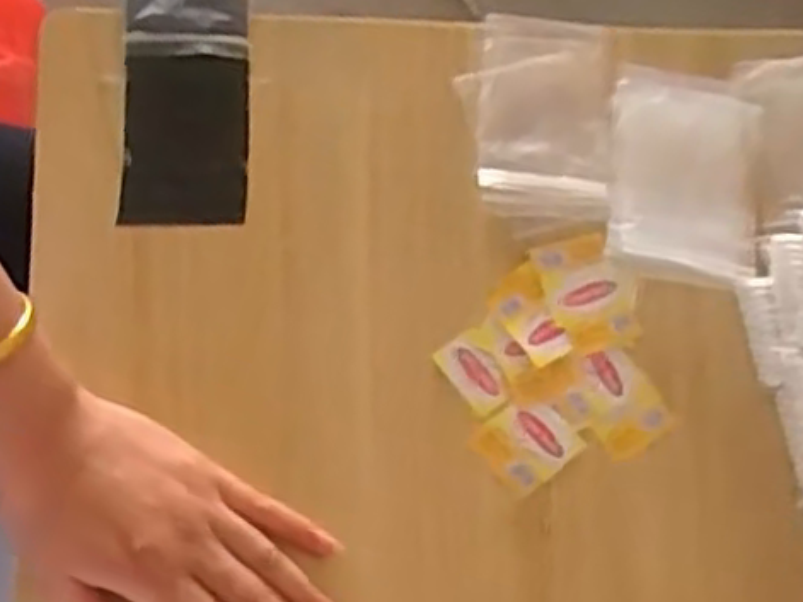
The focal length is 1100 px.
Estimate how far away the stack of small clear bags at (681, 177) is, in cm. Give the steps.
Edge pixels: (681, 74), (681, 280)
Real span ≈ 10.2 cm
Span in pixels = 280 - 74 = 206 px
Depth = focal length * real span / span in pixels = 1100 * 10.2 / 206 = 54.5 cm
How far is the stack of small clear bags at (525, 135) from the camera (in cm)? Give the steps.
Edge pixels: (537, 20), (537, 229)
Real span ≈ 10.6 cm
Span in pixels = 229 - 20 = 209 px
Depth = focal length * real span / span in pixels = 1100 * 10.6 / 209 = 55.8 cm
